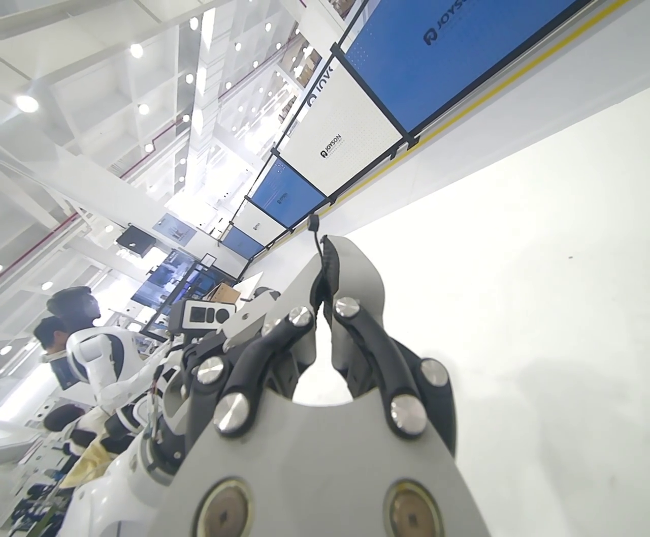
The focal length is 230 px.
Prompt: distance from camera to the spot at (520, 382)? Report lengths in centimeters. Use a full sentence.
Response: From where the picture was taken, the spot at (520, 382) is about 21.0 cm away.

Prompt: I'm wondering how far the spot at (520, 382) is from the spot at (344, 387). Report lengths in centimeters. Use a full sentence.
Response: Measured in 3D, the distance from the spot at (344, 387) to the spot at (520, 382) is 24.5 cm.

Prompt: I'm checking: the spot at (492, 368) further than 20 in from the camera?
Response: no

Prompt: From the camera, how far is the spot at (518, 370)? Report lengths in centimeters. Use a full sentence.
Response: The spot at (518, 370) sits 21.7 cm from the camera.

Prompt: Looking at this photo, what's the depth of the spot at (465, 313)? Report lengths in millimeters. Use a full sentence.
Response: The distance between the lens and the spot at (465, 313) is 285 mm.

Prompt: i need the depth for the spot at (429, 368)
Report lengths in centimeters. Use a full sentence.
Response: The distance from the camera to the spot at (429, 368) is 7.2 cm.

